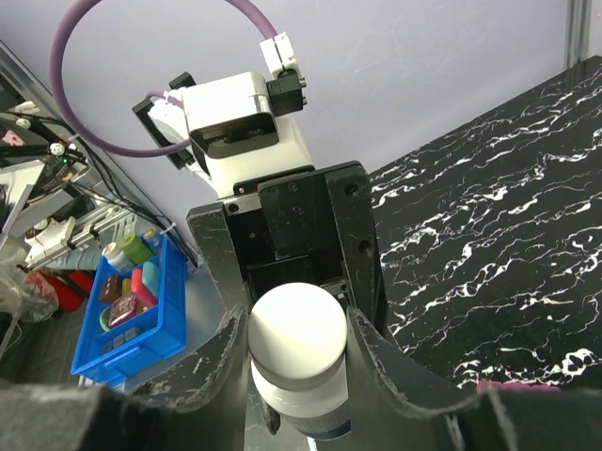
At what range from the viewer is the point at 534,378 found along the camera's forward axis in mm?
433

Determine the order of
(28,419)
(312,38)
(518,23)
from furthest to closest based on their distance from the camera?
(518,23) > (312,38) > (28,419)

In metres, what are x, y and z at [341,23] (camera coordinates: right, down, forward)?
(0.070, -0.392, 0.693)

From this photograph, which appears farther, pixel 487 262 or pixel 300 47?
pixel 300 47

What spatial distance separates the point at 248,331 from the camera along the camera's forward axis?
0.133 metres

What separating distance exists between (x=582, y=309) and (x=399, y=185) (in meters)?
0.355

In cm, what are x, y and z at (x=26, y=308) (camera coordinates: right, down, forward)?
(-140.8, 40.1, 184.4)

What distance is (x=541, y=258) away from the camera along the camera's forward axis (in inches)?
20.30

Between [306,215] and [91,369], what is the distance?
2.043 feet

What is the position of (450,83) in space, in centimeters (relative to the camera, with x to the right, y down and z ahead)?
(32.9, -33.2, 82.9)

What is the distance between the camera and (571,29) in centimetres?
80.1

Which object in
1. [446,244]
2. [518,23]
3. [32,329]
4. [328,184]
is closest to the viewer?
[328,184]

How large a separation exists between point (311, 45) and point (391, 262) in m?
0.442

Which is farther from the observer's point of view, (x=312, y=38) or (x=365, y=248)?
(x=312, y=38)

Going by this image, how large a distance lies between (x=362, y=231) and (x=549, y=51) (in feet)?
2.917

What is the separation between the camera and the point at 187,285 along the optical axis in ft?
2.526

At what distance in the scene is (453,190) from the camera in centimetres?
65.1

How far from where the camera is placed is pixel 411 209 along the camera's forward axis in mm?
660

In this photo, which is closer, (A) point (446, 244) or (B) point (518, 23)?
(A) point (446, 244)

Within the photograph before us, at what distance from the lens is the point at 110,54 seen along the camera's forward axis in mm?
612

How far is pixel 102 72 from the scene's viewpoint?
0.629 metres

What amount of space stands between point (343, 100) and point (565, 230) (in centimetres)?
49.0

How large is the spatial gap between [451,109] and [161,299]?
29.32 inches
